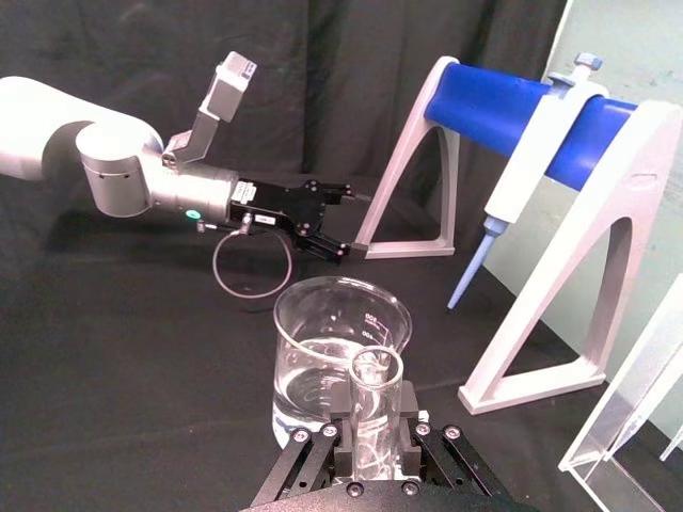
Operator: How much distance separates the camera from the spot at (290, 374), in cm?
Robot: 27 cm
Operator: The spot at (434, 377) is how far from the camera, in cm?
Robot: 43 cm
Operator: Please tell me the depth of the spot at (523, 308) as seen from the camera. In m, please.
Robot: 0.35 m
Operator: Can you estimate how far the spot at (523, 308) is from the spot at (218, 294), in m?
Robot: 0.33 m
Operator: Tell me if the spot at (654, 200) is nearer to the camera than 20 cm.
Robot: no
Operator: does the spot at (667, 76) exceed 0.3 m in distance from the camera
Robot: yes
